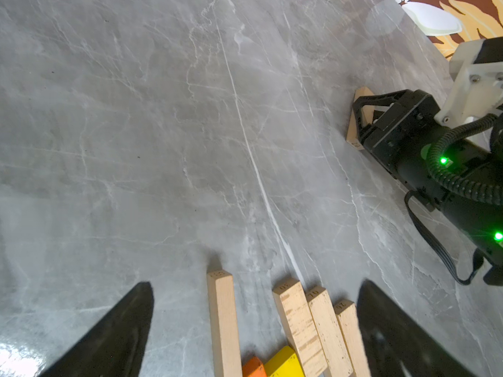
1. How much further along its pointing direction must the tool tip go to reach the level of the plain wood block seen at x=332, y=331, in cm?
about 7.7 centimetres
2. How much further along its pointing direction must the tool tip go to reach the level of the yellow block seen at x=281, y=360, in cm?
about 5.3 centimetres
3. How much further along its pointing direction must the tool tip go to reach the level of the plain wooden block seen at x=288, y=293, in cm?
about 8.4 centimetres
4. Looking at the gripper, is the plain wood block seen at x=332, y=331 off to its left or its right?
right
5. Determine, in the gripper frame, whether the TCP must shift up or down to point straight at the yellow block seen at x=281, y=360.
down
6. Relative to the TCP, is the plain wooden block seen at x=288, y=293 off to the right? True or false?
true
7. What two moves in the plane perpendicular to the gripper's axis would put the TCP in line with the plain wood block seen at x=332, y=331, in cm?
right 7.5 centimetres, then down 15.6 centimetres
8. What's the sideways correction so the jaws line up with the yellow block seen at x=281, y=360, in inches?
right 0.9 inches
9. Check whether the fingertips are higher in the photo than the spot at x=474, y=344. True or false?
true
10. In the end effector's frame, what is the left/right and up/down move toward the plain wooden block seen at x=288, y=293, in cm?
right 3.1 centimetres, then down 11.4 centimetres
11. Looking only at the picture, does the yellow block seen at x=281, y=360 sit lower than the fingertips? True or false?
true
